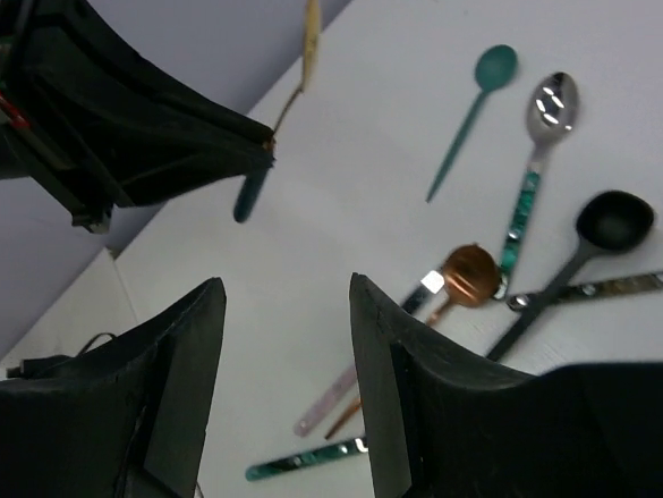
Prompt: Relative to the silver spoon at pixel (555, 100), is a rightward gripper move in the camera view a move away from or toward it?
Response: toward

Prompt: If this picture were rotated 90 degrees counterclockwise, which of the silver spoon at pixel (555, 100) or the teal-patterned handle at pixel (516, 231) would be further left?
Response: the silver spoon

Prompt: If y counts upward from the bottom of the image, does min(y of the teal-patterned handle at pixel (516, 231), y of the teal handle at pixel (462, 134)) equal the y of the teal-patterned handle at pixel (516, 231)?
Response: yes

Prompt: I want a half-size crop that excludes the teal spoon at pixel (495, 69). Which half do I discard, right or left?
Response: right

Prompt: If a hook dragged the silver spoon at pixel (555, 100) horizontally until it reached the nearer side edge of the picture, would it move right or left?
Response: right

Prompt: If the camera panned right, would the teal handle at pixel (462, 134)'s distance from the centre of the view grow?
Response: no

